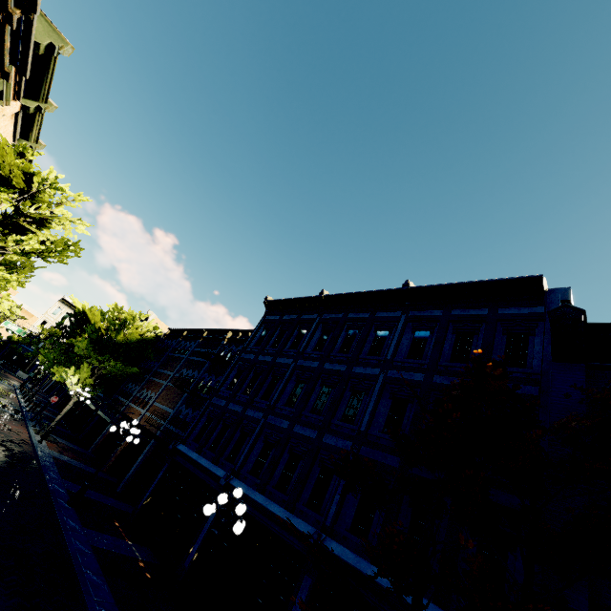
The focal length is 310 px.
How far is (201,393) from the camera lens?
2017 centimetres

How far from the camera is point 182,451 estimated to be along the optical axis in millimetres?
15125

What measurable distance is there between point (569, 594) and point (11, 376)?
58.2m

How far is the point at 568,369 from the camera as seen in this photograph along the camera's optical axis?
7953 mm

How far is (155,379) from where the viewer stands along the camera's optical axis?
2605cm

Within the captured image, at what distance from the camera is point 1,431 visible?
16984 millimetres

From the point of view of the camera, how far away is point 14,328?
85.2 ft

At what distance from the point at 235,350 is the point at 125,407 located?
39.0 ft

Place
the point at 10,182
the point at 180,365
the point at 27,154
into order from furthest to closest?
the point at 180,365 → the point at 27,154 → the point at 10,182

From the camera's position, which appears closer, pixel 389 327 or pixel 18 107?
pixel 389 327

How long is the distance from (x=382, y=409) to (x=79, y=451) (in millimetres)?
23201

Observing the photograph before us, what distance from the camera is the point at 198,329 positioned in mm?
27359

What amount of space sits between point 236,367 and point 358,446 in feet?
33.1

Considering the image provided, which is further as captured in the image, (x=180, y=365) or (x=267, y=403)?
(x=180, y=365)

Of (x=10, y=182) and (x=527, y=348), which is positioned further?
(x=10, y=182)

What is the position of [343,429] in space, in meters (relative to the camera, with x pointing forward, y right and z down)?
(11.36, 1.40, 4.60)

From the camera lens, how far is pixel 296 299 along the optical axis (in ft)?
60.2

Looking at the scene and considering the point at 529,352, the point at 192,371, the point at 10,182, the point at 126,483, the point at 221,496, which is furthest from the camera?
the point at 192,371

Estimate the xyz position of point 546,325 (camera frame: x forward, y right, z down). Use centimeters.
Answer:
(974, 769, 62)

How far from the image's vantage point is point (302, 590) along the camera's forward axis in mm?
8461

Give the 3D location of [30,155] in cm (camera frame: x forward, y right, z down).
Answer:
(1483, -1337, -730)

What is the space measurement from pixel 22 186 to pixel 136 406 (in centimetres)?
1774

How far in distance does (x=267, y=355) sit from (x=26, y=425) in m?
18.3
